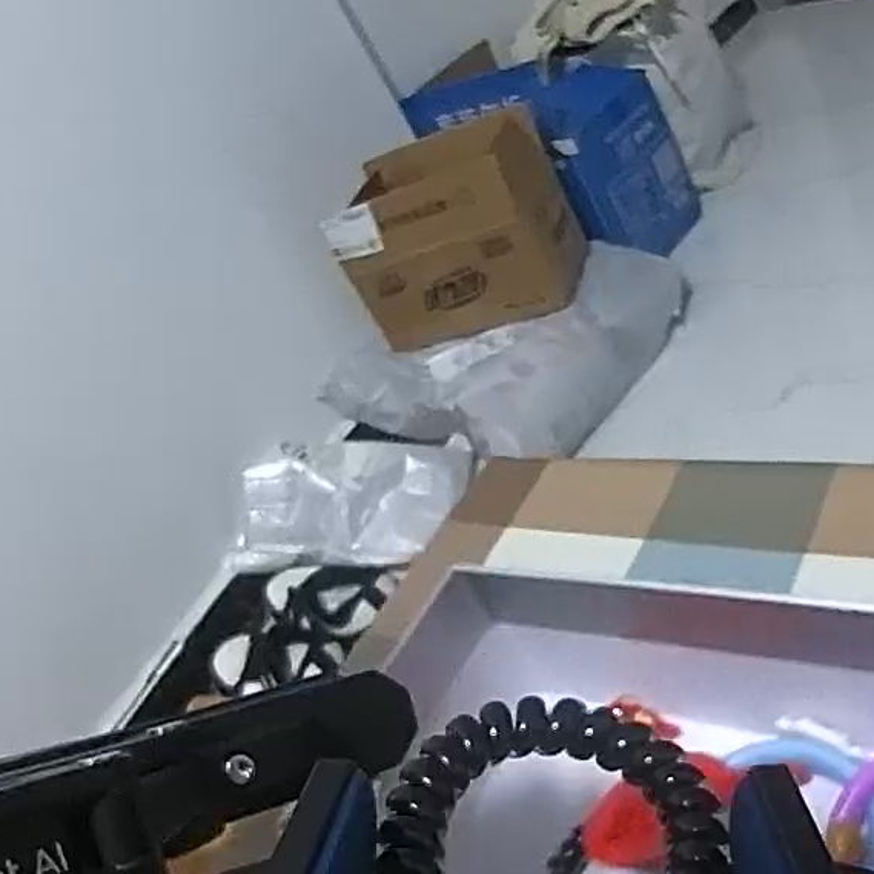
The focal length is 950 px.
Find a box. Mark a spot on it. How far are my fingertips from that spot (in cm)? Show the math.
Where the fingertips would meet: at (565, 802), depth ≈ 12.9 cm
Box: at (458, 232), depth ≈ 109.5 cm
Forward = object depth − fingertip depth = 109.5 − 12.9 = 96.6 cm
Right of the fingertips ≈ -12.0 cm
Down from the fingertips ≈ -40.7 cm
Distance = √(forward² + right² + down²) = √(96.6² + (-12.0)² + (-40.7)²) = 105.5 cm
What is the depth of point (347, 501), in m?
1.110
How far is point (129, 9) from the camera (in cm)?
92.6
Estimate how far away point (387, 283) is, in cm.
115.8
